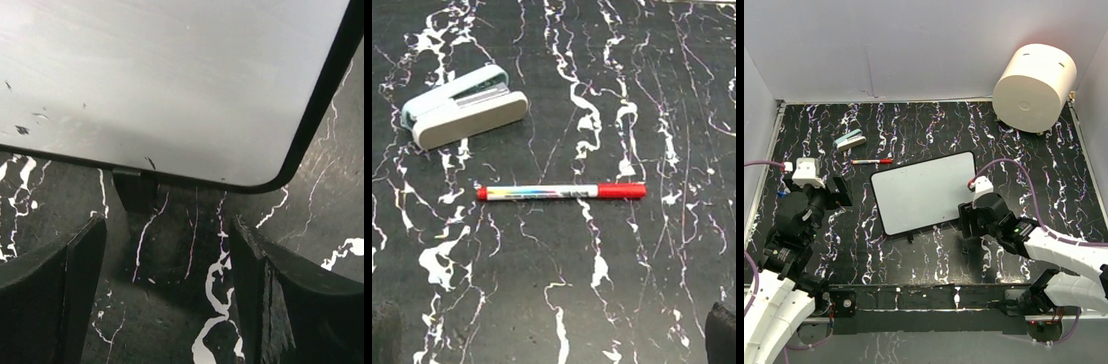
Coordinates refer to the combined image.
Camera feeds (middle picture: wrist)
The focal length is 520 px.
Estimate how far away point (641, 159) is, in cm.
47.3
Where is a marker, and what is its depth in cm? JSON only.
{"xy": [559, 192], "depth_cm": 43.3}
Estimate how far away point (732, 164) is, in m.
0.48
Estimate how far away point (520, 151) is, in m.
0.46
